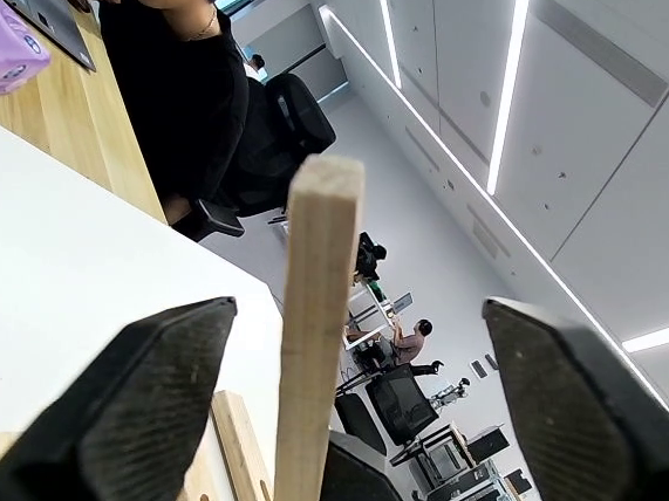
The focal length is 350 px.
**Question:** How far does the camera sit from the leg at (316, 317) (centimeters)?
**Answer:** 7.0

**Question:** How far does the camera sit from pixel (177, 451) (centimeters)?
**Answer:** 6.9

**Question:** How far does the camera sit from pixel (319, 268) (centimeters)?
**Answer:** 6.6

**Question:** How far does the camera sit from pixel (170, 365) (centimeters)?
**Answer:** 6.7

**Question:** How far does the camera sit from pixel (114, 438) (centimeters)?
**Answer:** 5.1

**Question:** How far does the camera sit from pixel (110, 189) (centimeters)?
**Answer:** 49.4

